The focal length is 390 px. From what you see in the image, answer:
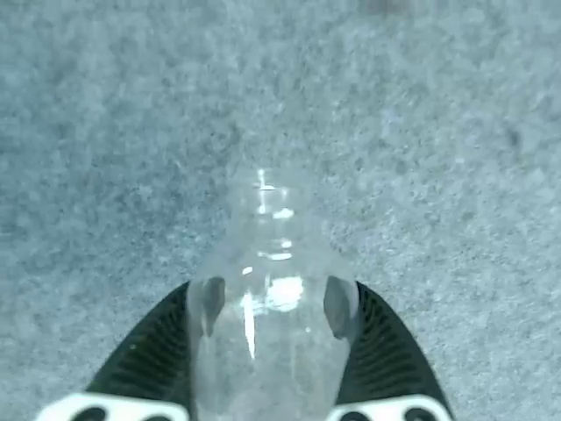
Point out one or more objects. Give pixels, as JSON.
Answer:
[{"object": "clear bottle", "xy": [271, 254]}]

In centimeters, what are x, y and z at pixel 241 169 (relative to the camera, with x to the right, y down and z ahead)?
(-1.9, -1.6, 15.2)

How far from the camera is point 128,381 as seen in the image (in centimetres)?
8.0

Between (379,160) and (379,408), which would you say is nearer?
(379,408)

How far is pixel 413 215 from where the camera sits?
0.17 m

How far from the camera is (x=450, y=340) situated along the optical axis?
0.18 meters

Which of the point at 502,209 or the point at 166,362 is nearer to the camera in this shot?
the point at 166,362

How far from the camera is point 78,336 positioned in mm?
151

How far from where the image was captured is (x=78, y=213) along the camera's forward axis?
143mm

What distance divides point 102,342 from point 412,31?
17.1 centimetres

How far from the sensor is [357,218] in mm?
165

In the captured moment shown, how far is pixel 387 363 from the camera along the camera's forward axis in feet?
0.29

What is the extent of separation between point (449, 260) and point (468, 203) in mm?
26

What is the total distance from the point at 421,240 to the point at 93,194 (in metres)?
0.13

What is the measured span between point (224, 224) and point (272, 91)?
0.05 meters

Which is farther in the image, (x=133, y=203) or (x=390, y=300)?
(x=390, y=300)

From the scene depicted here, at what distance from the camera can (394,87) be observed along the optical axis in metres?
0.16

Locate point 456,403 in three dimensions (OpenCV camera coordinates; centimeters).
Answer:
(7.9, 9.2, 18.9)
